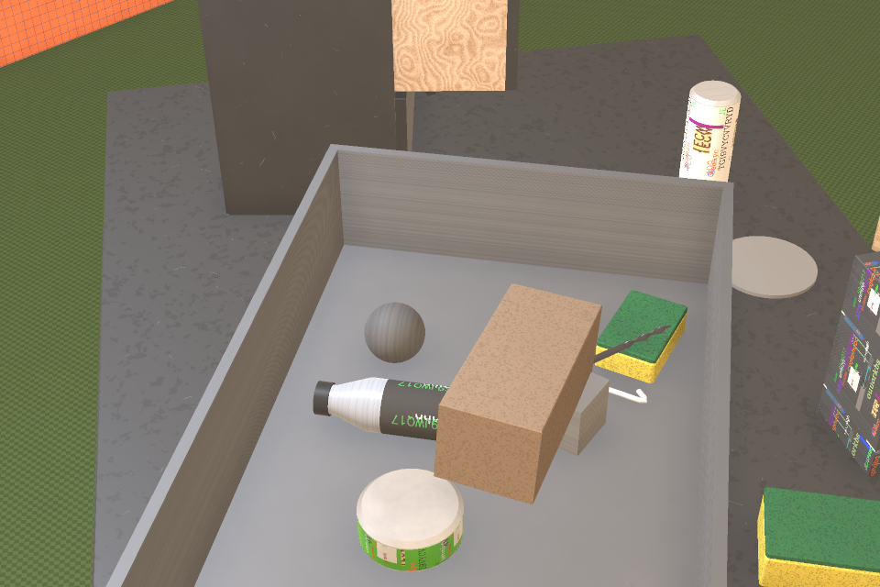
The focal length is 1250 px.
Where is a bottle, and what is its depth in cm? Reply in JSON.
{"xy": [383, 405], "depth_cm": 106.7}
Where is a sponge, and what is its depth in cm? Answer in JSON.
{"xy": [637, 323], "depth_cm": 116.7}
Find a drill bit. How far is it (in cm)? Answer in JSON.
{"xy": [628, 344], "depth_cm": 113.5}
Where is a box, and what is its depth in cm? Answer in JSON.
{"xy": [517, 393], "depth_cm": 94.4}
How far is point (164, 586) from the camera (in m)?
0.90
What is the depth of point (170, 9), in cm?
391.3
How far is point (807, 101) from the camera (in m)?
3.42
